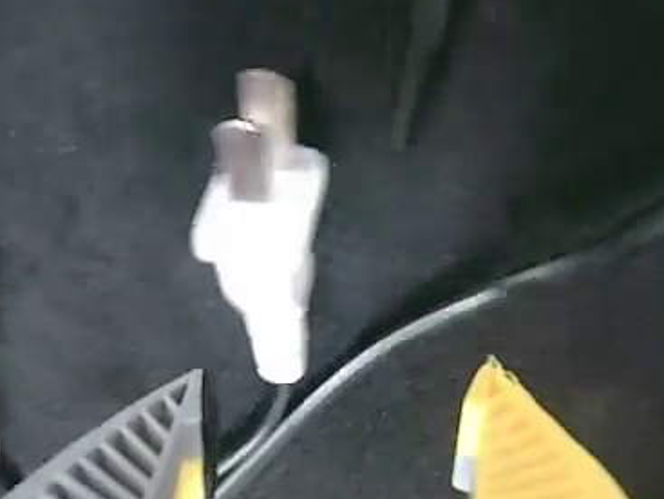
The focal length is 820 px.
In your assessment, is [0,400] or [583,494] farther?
[0,400]

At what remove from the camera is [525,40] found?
12.2 cm

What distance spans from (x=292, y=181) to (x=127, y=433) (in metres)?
0.041

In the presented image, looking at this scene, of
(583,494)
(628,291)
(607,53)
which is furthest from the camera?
(628,291)

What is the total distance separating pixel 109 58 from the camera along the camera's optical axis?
0.115 meters

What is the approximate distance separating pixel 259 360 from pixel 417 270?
3.1 centimetres

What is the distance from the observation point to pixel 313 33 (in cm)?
11.7

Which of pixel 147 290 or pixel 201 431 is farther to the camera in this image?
pixel 147 290

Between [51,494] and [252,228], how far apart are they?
1.75 inches

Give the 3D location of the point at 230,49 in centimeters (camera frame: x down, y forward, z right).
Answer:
(-2.8, 11.7, -1.4)

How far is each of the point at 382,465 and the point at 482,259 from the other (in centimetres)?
4.9

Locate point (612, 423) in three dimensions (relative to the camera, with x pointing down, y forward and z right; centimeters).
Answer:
(3.4, 16.5, 5.4)

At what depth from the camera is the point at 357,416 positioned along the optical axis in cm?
15.6

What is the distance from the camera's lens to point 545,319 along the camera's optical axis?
0.489 ft

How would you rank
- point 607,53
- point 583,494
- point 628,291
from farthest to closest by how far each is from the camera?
point 628,291 > point 607,53 > point 583,494

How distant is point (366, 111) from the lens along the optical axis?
0.124m

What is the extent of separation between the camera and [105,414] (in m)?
0.148

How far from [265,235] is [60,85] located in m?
0.036

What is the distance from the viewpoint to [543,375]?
15.6 centimetres

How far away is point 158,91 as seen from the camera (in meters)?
0.118

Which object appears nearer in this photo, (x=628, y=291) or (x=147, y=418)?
(x=147, y=418)

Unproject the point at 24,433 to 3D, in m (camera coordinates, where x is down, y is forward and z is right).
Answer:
(0.034, 0.147, -0.057)

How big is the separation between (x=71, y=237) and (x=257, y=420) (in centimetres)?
5.0
